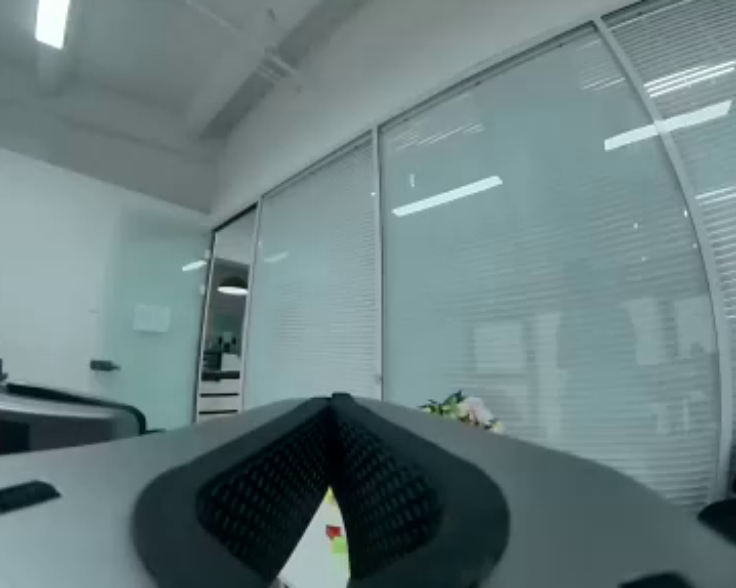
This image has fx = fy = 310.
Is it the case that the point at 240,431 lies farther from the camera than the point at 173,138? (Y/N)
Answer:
N.
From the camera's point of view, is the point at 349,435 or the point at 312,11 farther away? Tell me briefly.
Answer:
Farther: the point at 312,11
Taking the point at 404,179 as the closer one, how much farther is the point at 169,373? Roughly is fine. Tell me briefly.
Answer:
I'd say 101 centimeters.
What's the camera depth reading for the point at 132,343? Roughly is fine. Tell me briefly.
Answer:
Its depth is about 211 centimeters.
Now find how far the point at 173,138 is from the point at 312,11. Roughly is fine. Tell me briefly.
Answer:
185 centimeters or so.
